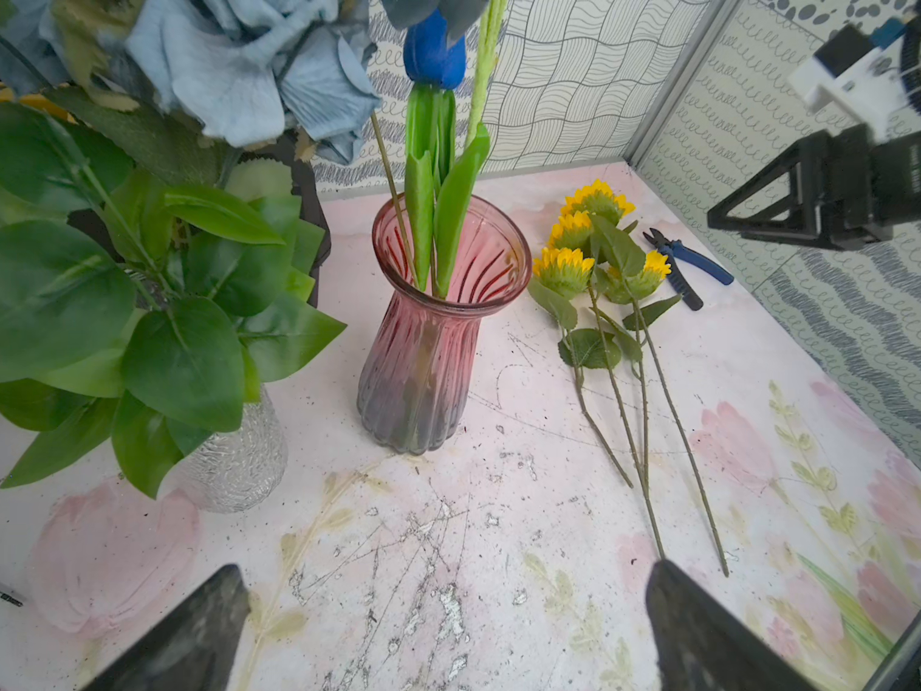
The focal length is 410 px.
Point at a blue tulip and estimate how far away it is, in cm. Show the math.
Position in the image: (436, 64)
Opposite edges: (405, 41), (466, 55)
Span in pixels = √((466 - 405)² + (55 - 41)²) = 63 px
Actual span ≈ 3.1 cm
Depth = focal length · actual span / span in pixels = 410 · 3.1 / 63 = 20.2 cm
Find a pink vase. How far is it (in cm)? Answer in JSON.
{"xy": [415, 373], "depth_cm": 30.4}
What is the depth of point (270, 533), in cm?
33.7
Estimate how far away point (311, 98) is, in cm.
17.5
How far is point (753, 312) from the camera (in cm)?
63.7
